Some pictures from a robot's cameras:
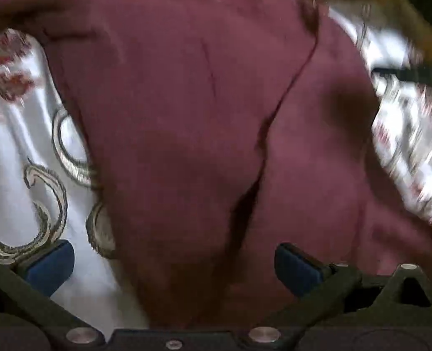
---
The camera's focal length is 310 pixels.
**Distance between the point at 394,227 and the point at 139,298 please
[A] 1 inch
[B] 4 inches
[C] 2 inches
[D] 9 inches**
[D]

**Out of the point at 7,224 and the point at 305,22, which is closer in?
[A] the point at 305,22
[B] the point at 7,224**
[B]

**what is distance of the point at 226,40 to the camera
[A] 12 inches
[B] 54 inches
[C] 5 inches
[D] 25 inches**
[A]

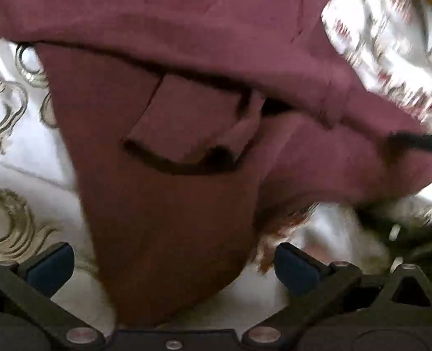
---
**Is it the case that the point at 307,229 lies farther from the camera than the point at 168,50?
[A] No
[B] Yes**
[A]

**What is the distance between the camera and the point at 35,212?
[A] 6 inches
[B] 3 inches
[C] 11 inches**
[A]

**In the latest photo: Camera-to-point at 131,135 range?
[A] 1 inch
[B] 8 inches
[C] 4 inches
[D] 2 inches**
[B]

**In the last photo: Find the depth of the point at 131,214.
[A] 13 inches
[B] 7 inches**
[B]

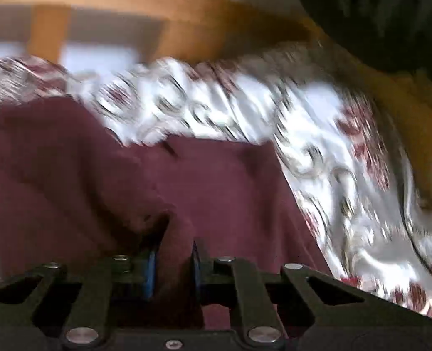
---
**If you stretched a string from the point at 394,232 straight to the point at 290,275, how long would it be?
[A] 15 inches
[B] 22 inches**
[A]

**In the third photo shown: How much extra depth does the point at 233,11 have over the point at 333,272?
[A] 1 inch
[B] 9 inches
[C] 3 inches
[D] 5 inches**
[D]

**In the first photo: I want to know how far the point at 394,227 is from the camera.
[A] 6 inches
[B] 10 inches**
[B]

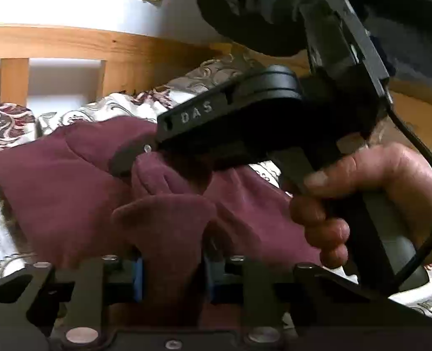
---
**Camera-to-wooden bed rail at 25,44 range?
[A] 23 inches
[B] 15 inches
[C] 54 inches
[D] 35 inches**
[B]

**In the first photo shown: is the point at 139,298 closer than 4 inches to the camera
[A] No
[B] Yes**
[A]

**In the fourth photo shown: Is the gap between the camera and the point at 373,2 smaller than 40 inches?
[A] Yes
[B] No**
[A]

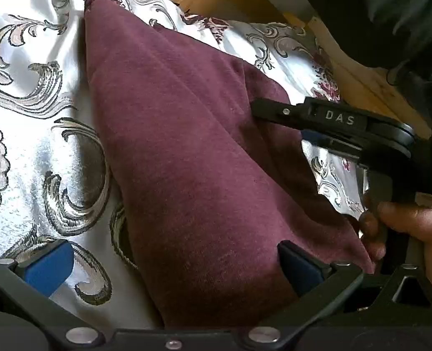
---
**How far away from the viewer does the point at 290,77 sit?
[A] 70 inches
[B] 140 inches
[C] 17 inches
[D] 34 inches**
[C]

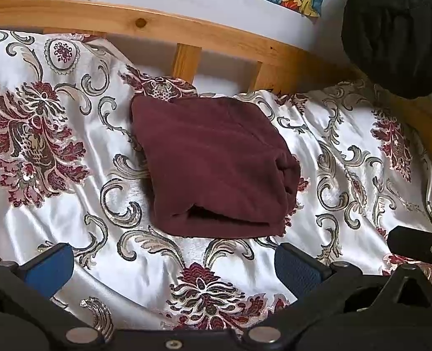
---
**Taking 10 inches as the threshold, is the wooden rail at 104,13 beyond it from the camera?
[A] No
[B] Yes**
[B]

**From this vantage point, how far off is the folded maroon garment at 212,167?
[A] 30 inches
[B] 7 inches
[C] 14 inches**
[C]

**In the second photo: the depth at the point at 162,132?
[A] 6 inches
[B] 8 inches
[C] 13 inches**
[B]

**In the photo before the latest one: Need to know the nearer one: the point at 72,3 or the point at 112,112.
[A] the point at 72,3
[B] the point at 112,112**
[B]

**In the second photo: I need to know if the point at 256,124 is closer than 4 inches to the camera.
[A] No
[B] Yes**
[A]

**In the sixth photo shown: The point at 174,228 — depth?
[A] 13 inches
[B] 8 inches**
[A]

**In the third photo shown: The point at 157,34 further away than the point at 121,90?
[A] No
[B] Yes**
[B]

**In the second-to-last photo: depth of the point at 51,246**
4 inches

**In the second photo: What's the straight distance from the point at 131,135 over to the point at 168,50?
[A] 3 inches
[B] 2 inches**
[A]

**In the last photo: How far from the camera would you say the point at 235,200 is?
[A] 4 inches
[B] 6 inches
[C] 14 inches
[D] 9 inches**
[C]

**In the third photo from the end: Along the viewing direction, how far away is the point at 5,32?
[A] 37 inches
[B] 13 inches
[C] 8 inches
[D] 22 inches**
[B]

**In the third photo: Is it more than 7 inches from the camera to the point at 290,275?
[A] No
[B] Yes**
[A]

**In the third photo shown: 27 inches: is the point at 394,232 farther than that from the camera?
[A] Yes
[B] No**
[B]

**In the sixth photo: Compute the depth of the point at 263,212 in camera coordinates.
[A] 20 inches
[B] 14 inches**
[B]

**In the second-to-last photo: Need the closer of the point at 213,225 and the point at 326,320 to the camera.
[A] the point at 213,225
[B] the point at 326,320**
[B]

